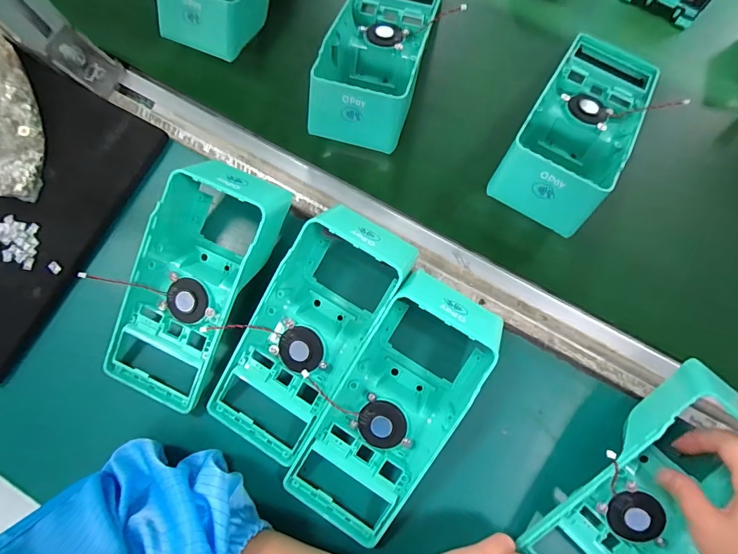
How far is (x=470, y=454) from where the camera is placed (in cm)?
30.5

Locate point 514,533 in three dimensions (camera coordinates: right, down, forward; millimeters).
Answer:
(107, 189, 295)

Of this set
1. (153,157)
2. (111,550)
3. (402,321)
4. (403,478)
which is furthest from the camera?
(153,157)

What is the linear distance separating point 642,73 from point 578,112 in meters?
0.085

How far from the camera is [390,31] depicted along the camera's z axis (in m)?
0.362

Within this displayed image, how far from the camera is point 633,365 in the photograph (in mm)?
317

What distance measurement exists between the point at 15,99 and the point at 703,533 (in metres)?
0.617

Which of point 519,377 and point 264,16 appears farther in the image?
point 264,16

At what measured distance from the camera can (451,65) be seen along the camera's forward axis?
0.381 metres

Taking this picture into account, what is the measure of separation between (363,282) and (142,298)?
0.176 m

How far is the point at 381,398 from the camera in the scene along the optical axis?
0.290m

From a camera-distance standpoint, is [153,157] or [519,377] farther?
[153,157]

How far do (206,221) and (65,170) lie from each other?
138 mm

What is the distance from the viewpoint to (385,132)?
0.328m

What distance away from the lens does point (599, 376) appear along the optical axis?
12.21 inches

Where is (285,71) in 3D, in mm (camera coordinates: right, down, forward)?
(-84, -206, 401)

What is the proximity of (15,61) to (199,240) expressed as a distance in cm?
24.9

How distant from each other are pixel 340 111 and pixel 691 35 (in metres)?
0.340

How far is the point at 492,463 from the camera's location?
30.4 centimetres

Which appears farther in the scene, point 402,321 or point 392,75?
point 392,75

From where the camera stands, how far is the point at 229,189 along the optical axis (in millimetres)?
293

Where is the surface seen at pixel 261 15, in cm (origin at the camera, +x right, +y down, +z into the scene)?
(-10.1, -24.4, 37.5)

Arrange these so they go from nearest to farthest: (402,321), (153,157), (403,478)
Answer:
(403,478) → (402,321) → (153,157)
